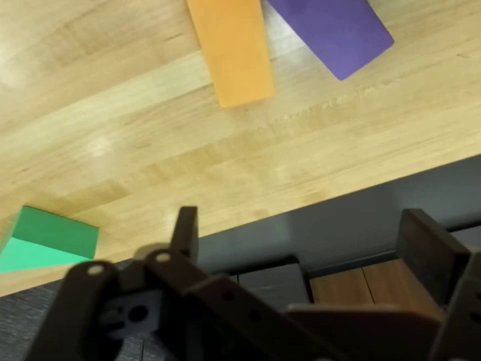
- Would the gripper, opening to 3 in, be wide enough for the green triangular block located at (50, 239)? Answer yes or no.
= yes
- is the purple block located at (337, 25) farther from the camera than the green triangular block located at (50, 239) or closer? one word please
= closer
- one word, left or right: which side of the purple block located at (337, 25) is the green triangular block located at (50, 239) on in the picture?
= left
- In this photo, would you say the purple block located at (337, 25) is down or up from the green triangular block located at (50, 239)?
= up
